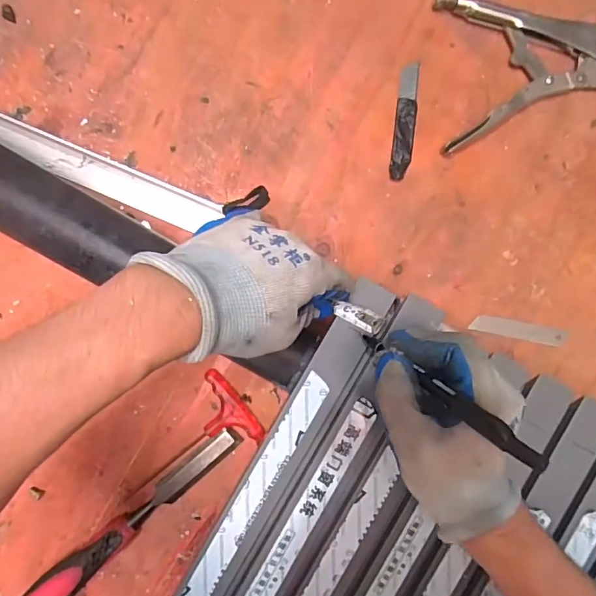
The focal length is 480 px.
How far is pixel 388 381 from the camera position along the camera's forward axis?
1.018 feet

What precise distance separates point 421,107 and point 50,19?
14.22 inches

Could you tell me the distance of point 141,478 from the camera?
1.509ft

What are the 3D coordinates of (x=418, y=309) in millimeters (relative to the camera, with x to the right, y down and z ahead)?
(97, 9, 388)

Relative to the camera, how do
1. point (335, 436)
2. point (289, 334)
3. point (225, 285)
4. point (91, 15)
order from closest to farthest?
point (225, 285)
point (289, 334)
point (335, 436)
point (91, 15)

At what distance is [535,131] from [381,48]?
0.556 ft

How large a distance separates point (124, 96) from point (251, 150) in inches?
5.14

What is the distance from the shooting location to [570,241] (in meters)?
0.475

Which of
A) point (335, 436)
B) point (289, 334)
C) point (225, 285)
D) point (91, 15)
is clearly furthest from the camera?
point (91, 15)

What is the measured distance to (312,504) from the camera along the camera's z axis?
0.380 metres

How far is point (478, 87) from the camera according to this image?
0.468 meters

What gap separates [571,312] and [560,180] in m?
0.130

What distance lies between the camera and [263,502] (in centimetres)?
37.9

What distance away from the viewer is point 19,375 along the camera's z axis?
9.02 inches

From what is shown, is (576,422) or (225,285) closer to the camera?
(225,285)

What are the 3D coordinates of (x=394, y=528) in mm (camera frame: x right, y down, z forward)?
(77, 184, 384)

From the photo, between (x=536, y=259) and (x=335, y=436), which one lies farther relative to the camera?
(x=536, y=259)

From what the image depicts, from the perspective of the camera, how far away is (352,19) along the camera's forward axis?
46.3cm

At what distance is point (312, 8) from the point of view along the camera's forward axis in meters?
0.462

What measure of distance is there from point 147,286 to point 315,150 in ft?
0.864

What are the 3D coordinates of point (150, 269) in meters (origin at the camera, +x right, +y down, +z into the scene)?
(-0.082, -0.016, 0.267)

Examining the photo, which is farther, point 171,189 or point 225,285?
point 171,189

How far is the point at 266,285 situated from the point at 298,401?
0.418 ft
